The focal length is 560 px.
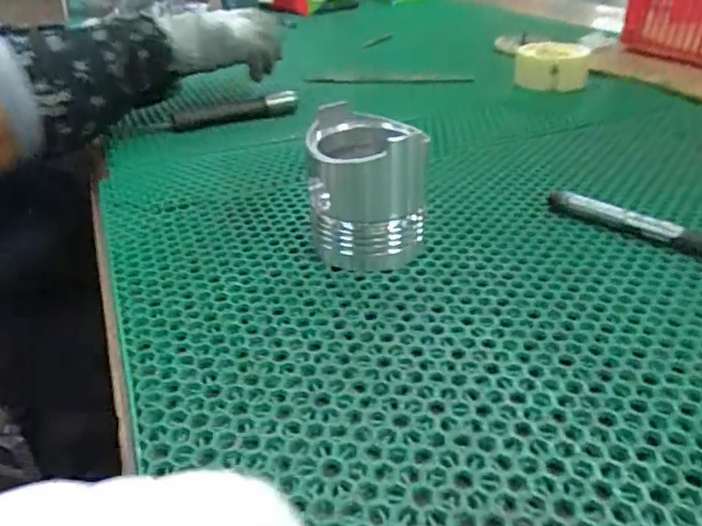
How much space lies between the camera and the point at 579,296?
36.2cm

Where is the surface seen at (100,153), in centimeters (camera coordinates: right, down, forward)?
(-25.7, -11.2, 56.9)

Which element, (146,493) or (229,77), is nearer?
(146,493)

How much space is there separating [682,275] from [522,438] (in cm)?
19.3

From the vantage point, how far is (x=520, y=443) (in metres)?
0.267

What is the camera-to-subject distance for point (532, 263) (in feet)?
1.301

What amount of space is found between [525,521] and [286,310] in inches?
7.37

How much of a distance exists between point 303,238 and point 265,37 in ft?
1.001

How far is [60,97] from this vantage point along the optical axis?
51.2cm

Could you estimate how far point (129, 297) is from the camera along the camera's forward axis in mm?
369

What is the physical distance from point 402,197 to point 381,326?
8.8 cm

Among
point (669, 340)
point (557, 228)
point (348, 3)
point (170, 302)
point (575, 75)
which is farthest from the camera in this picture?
point (348, 3)

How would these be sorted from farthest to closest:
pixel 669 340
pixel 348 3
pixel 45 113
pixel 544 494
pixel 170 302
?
1. pixel 348 3
2. pixel 45 113
3. pixel 170 302
4. pixel 669 340
5. pixel 544 494

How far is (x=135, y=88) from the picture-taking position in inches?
24.80

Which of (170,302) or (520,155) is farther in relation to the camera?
(520,155)

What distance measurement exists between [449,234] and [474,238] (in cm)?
2.0

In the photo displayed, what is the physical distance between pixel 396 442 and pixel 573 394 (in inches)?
3.90

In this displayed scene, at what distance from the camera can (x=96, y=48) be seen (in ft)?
1.692

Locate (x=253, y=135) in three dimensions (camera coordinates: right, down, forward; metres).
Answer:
(-0.107, -0.140, 0.610)

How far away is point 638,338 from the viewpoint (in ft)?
1.068

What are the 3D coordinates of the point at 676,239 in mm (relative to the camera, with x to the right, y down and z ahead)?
(234, -17, 398)

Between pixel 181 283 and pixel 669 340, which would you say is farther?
pixel 181 283

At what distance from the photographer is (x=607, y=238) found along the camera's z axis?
42.3 centimetres
